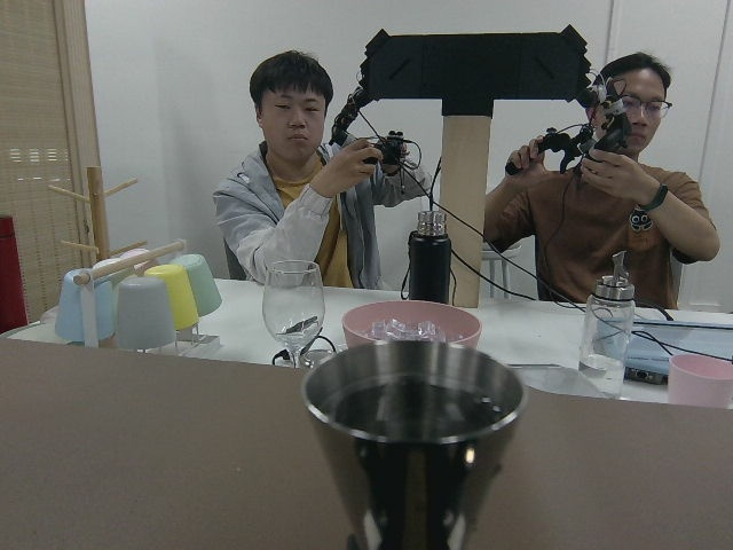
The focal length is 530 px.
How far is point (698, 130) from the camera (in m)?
2.153
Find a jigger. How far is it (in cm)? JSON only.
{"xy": [418, 447], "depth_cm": 16.8}
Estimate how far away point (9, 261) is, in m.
0.785
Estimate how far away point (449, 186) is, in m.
1.086
